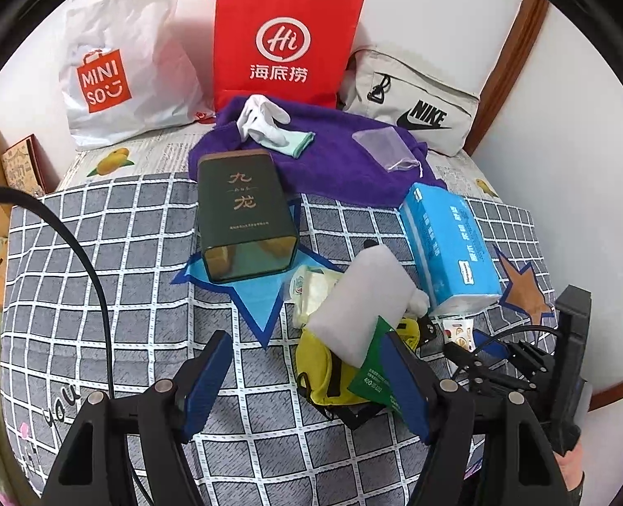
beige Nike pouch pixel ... (x=413, y=102)
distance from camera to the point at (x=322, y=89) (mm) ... 382
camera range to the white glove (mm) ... 312
